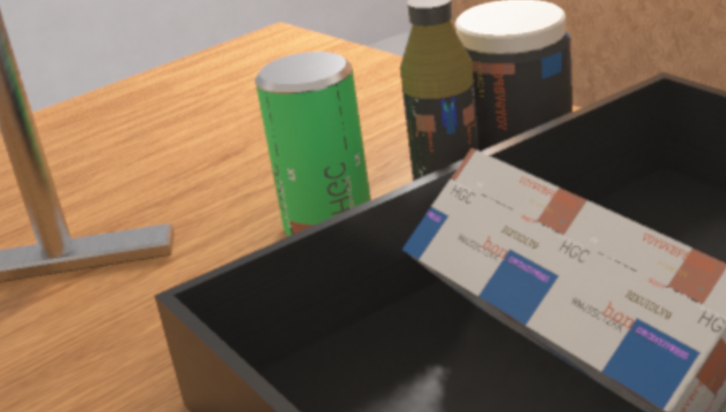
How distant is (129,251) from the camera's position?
2.412ft

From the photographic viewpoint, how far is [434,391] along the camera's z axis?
564 mm

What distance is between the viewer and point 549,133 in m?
0.674

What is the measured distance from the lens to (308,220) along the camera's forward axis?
0.713 meters

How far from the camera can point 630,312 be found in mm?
467

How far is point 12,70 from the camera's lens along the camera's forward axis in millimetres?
676

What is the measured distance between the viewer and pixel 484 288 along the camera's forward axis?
1.733ft

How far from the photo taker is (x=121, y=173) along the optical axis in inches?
34.43

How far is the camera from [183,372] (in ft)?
1.847
